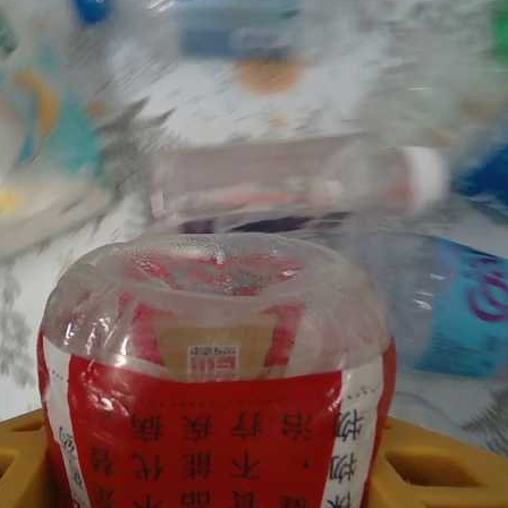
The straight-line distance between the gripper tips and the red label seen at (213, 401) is 4.0 cm.
